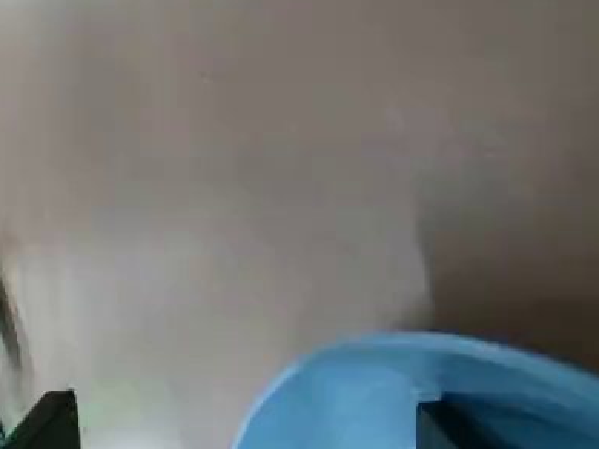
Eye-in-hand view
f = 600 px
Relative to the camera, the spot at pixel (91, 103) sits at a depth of 27cm.
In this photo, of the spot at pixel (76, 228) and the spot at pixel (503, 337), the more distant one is the spot at pixel (76, 228).
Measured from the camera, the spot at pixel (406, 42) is 12cm away.
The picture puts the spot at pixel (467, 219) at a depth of 12cm.
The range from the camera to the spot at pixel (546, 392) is 11cm.
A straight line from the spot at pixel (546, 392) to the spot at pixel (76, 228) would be 30cm long.
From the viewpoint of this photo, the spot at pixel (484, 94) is 11cm away.
